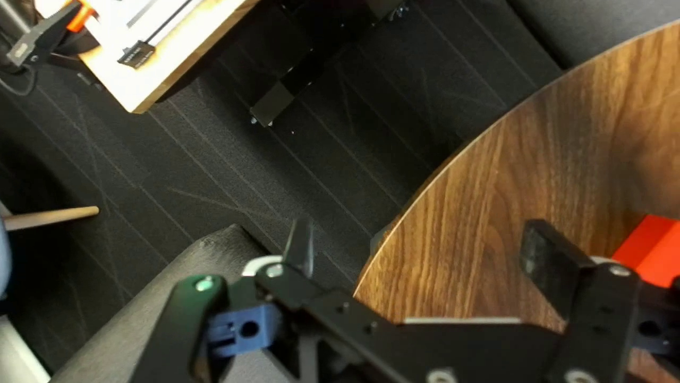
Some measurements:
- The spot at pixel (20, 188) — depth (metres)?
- 1.424 metres
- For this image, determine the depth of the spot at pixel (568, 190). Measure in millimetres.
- 280 millimetres
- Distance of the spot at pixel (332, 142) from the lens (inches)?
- 52.1 inches
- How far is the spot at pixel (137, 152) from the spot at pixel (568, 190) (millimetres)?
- 1406 millimetres
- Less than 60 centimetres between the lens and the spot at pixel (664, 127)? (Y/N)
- Y
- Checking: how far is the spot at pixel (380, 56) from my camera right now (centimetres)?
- 127.9 centimetres
